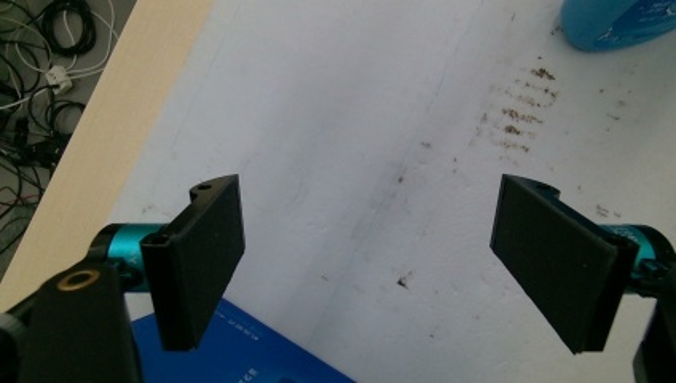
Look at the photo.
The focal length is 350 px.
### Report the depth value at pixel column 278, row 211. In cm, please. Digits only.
27.4

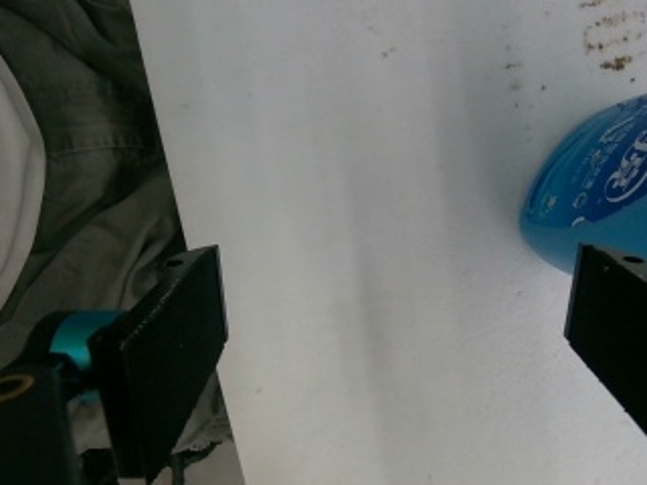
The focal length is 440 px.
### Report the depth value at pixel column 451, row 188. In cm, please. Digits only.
22.8

